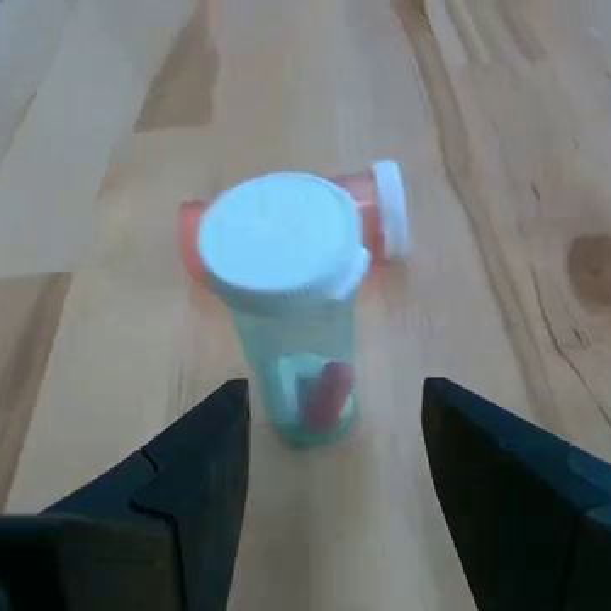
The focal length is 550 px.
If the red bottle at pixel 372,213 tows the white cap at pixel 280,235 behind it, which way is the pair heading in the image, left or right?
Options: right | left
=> right
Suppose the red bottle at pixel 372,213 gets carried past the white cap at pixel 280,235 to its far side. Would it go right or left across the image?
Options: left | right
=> left
